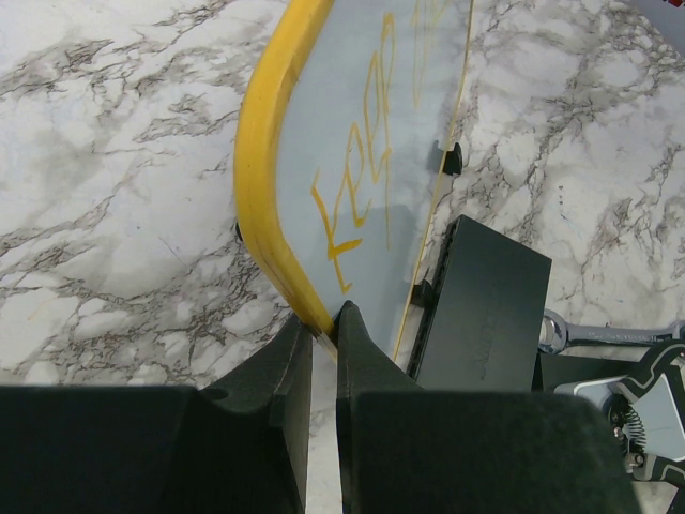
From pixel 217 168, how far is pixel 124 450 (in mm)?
343

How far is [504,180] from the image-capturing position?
0.435 metres

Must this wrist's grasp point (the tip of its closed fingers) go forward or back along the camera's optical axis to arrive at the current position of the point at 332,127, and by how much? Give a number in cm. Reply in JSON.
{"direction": "back", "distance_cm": 4.6}

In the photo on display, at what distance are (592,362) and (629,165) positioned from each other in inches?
10.87

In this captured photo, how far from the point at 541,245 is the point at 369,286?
30.7 cm

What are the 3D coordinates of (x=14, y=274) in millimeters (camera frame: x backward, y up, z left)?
(-283, -8, 226)

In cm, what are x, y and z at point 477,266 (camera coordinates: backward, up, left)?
(-36.3, -0.3, -11.4)

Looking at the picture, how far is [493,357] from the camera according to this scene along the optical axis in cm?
34.0

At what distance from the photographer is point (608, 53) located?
558 millimetres

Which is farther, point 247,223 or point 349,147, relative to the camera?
point 349,147

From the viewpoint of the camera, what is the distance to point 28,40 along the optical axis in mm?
335

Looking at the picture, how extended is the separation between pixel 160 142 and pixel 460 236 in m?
0.265

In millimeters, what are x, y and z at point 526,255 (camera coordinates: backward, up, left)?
(-381, 6, -164)

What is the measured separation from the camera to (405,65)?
0.162m

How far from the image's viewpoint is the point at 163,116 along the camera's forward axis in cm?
34.9

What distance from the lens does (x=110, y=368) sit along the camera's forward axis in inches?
11.12

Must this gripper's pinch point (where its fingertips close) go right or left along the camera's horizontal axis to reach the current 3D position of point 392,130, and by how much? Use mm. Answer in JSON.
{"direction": "right", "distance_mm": 25}

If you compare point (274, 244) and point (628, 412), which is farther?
point (628, 412)

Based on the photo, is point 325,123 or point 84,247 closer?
point 325,123

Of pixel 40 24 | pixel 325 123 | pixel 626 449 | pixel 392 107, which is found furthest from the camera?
pixel 40 24

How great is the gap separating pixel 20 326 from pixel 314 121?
0.940 feet

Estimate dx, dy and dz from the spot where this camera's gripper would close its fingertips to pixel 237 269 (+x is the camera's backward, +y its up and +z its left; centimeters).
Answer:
(-17.8, 1.3, 7.8)

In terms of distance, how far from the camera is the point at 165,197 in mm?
328

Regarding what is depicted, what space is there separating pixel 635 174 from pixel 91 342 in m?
0.586

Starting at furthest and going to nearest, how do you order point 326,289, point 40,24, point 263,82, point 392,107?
point 40,24 > point 392,107 > point 326,289 > point 263,82

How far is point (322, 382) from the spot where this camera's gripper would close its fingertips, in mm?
184

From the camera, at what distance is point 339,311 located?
0.136 metres
